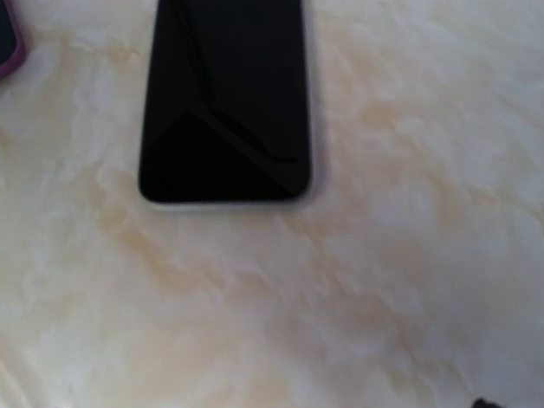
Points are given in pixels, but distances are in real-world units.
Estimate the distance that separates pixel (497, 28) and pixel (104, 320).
22 centimetres
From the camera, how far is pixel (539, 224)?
17 centimetres
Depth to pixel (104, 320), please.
17 centimetres
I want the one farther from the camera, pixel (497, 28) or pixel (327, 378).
pixel (497, 28)
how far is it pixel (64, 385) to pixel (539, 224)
21 centimetres
